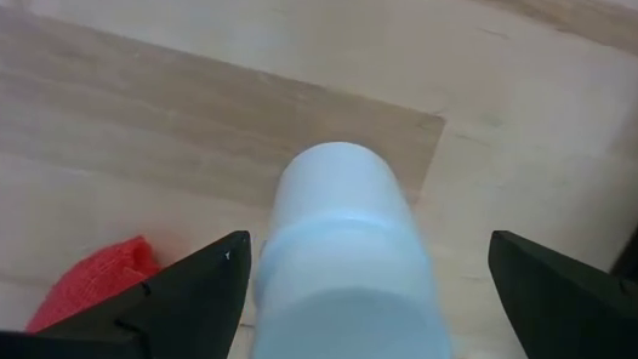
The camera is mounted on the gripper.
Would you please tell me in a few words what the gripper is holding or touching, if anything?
Nothing that I can clearly see.
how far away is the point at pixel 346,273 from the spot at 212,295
3.2 cm.
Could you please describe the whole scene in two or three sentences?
A pale, whitish-blue object with a rounded, stepped top, possibly a bottle, is seen between two dark gripper fingers above a light wooden surface. A piece of red, textured material lies to the left, partly hidden by a finger, and something dark is at the right edge.
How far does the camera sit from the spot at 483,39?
11.4 cm.
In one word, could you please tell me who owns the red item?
Unknown.
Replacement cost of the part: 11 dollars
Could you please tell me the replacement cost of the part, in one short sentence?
The replacement cost of the part is 11 dollars.
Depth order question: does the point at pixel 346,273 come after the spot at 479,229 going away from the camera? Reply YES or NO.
NO.
